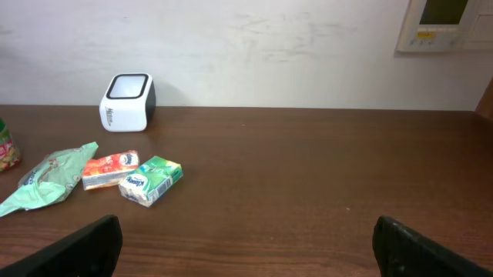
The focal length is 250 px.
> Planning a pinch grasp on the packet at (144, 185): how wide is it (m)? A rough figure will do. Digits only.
0.07
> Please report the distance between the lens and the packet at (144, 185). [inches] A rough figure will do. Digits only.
13
